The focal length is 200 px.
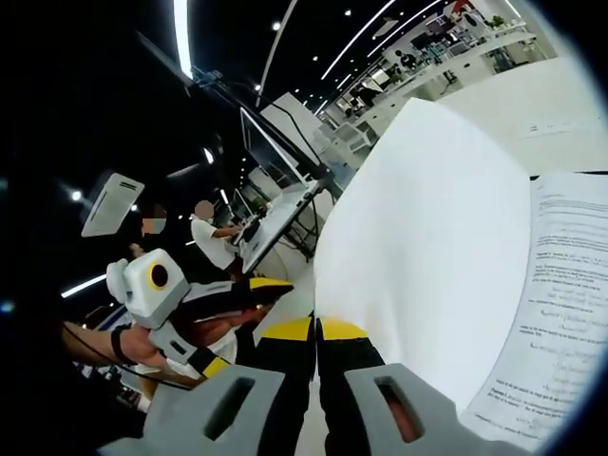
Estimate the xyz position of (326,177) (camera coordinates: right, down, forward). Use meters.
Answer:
(0.043, -0.162, 0.571)

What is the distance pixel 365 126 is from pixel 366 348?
3247 mm

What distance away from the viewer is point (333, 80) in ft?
14.140

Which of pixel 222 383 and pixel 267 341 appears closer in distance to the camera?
pixel 222 383

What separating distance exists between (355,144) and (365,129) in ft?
1.040

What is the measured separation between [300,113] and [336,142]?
63.50 inches

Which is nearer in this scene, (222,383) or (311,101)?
(222,383)

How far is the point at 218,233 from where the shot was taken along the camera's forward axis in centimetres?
197.7

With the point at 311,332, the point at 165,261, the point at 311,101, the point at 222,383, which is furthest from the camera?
the point at 311,101

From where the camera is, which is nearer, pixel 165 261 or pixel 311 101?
pixel 165 261

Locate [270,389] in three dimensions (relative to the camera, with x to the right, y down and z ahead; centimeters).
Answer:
(-1.2, 4.7, 4.6)

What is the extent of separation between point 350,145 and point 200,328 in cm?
341.1

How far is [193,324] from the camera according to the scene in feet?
0.631

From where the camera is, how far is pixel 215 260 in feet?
6.584

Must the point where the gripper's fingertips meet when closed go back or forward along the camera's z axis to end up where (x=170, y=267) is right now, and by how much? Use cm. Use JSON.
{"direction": "forward", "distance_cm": 4.6}

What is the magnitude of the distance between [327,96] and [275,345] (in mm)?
5906

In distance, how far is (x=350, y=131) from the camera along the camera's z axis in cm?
288.9

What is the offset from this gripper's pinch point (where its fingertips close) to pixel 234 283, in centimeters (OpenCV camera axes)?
(-9.3, -0.3, 8.9)

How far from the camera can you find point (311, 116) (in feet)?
13.675

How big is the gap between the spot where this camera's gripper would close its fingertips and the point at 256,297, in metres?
0.101

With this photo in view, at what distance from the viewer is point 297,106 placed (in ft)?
13.651

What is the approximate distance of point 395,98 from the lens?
1995 millimetres

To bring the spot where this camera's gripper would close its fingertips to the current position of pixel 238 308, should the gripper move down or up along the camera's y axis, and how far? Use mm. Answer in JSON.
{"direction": "down", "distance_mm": 23}

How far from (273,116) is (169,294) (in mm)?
4784

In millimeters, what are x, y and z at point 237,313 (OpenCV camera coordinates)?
(-87, 96, 213)

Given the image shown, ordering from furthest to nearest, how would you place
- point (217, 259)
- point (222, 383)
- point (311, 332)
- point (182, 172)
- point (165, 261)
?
point (217, 259)
point (182, 172)
point (165, 261)
point (311, 332)
point (222, 383)

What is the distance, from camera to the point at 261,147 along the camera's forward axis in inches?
18.62
